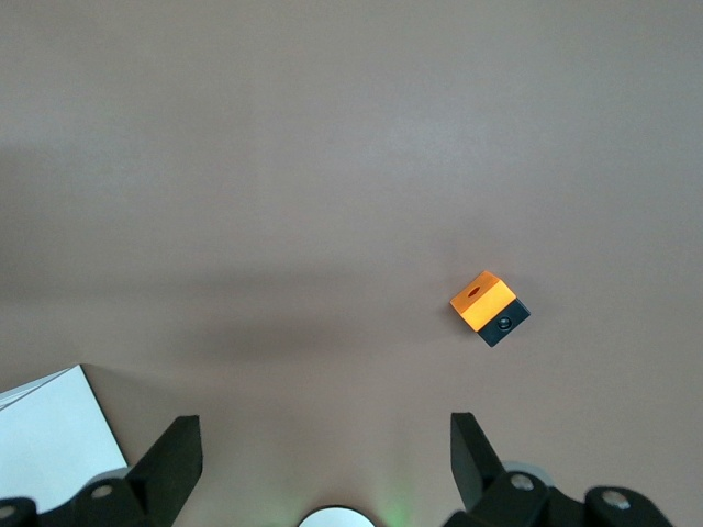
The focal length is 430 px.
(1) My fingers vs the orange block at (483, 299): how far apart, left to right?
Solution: It's 188mm right.
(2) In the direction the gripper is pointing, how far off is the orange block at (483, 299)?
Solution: Estimated 401mm.
